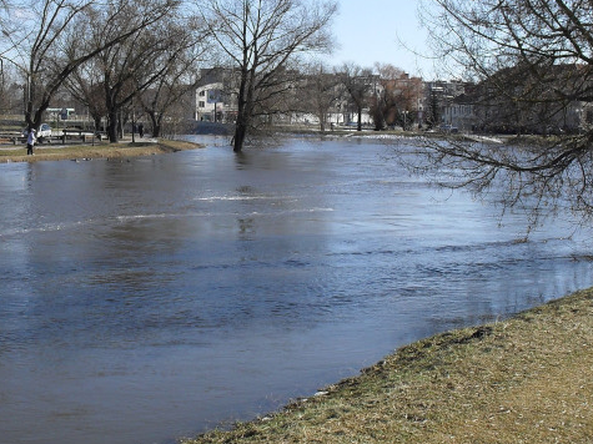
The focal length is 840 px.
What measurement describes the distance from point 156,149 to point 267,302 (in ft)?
159

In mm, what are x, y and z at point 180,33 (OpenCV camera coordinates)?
(-7963, -12960, 57294)

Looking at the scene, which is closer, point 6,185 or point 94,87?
point 6,185

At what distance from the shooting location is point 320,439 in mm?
5935

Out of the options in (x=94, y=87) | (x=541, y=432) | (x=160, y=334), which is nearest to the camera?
(x=541, y=432)

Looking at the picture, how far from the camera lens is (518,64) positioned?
571 inches

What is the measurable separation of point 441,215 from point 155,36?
3657 cm

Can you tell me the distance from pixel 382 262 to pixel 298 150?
2151 inches

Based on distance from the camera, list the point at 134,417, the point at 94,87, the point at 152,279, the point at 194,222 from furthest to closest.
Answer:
the point at 94,87 > the point at 194,222 > the point at 152,279 > the point at 134,417

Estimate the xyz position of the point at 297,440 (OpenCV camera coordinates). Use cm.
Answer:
(1, 156, 597)

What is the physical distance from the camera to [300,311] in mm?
12450

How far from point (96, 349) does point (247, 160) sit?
144 ft

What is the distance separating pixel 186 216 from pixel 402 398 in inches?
691

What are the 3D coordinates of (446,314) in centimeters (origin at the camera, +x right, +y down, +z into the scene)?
(216, 135, 1229)

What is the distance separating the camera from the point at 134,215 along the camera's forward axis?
78.3ft

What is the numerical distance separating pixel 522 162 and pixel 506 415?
994 centimetres

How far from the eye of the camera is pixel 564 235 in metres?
21.5

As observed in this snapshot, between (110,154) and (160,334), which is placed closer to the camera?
(160,334)

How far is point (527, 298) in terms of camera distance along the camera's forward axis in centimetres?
1363

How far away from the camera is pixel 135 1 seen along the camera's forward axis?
180ft

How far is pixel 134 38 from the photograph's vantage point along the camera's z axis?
56.8 meters

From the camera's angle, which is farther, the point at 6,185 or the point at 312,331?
the point at 6,185

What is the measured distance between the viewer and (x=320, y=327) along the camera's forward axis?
11477 millimetres
